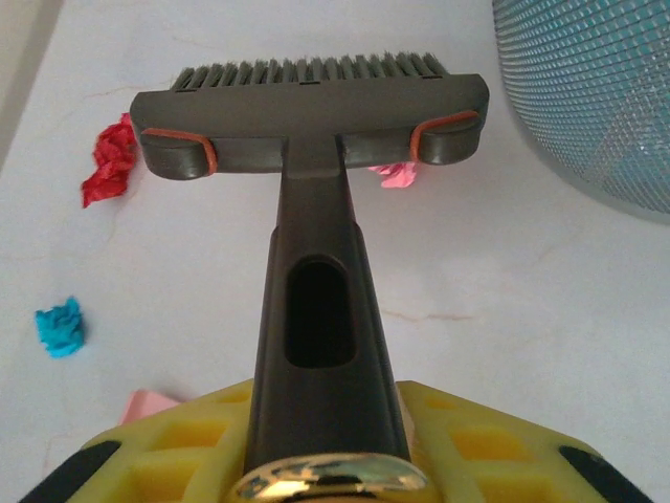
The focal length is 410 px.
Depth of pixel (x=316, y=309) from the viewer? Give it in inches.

In camera coordinates, pixel (x=316, y=309) has a depth of 3 inches.

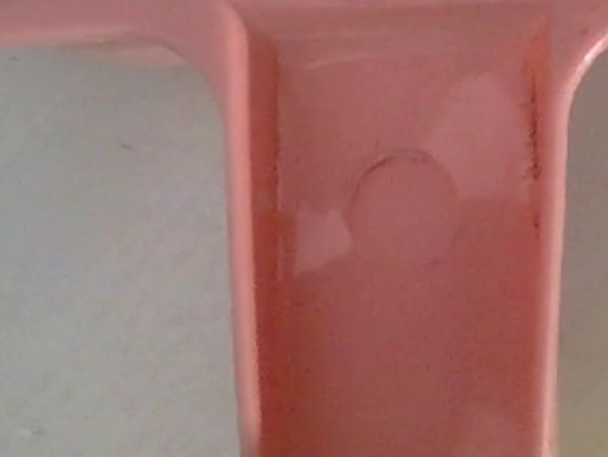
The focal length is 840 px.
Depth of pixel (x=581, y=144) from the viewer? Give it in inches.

In camera coordinates, pixel (x=581, y=144) has a depth of 4 inches.

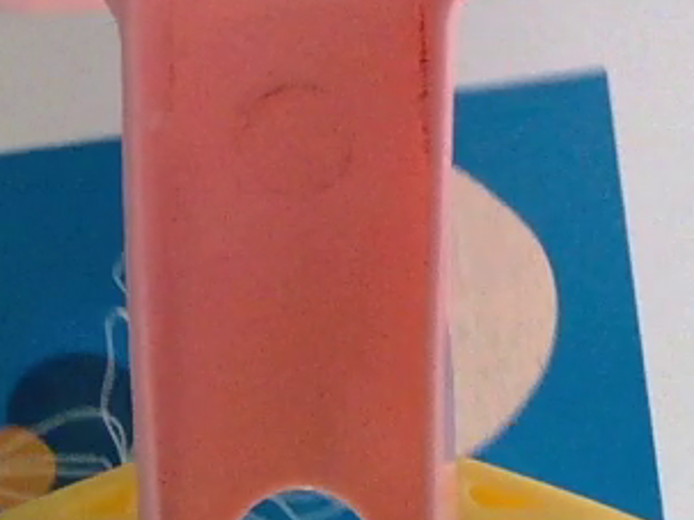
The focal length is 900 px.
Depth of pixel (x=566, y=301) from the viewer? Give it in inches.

In camera coordinates, pixel (x=566, y=301) has a depth of 28 inches.

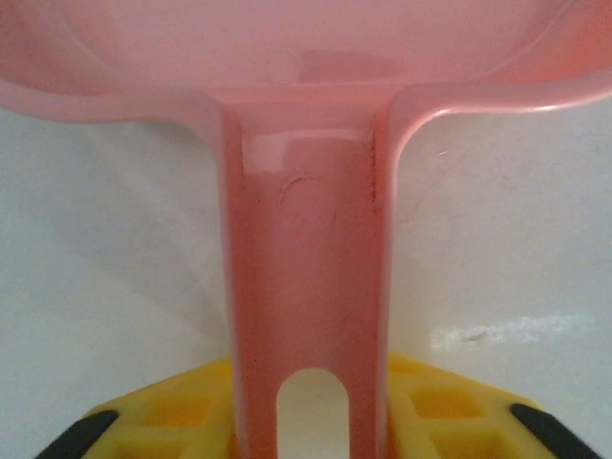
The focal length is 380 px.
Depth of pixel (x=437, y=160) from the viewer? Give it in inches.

In camera coordinates, pixel (x=437, y=160) has a depth of 3 inches.

